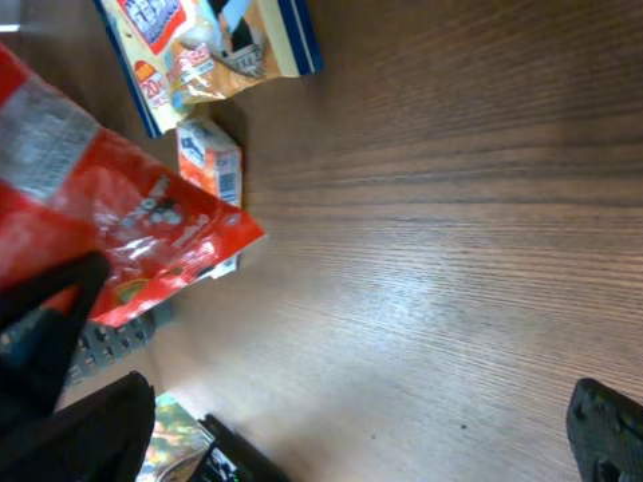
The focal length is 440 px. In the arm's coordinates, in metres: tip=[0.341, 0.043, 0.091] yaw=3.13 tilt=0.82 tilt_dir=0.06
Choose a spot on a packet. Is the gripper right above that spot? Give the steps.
Packet: pixel (51, 192)
Spot straight below the gripper: (567, 250)
Error right in the picture ≈ -0.170 m
Error up in the picture ≈ 0.006 m
Picture right, in the arm's axes = (cos(yaw), sin(yaw)) = (cos(3.13), sin(3.13)) = (-1.000, 0.012)
Picture up, in the arm's axes = (-sin(yaw), cos(yaw)) = (-0.012, -1.000)
Move = error right * picture right + error up * picture up = -0.170 * (-1.000, 0.012) + 0.006 * (-0.012, -1.000) = (0.170, -0.008) m
New position = tip + move = (0.341, 0.043) + (0.170, -0.008) = (0.511, 0.035) m
Length of the move = sqrt(0.170^2 + (-0.008)^2) = 0.170 m
Lined up (within 0.02 m)? 0.170 >= 0.02, so no
